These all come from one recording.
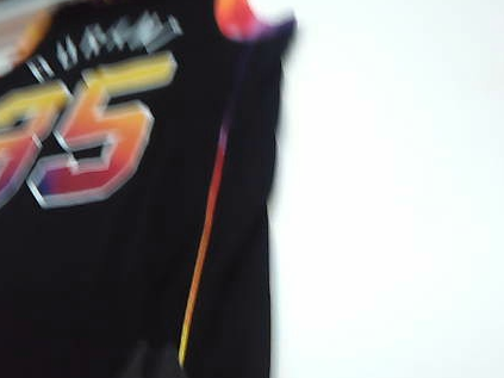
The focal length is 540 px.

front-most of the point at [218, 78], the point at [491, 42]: The point at [491, 42]
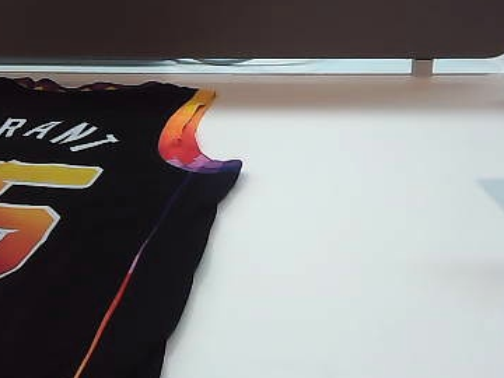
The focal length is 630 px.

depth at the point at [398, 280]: 0.393 m
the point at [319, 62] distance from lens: 0.775 m
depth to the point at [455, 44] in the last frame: 0.694 m
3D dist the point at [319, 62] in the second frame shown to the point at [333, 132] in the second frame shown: 0.205 m
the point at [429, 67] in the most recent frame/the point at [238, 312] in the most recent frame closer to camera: The point at [238, 312] in the most recent frame
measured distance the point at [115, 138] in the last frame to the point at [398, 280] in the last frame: 0.318 m
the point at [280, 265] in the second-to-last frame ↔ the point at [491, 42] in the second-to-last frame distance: 0.211 m
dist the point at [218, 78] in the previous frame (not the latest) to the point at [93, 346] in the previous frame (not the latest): 0.246 m
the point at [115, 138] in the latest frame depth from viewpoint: 0.599 m
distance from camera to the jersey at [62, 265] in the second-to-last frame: 0.361 m
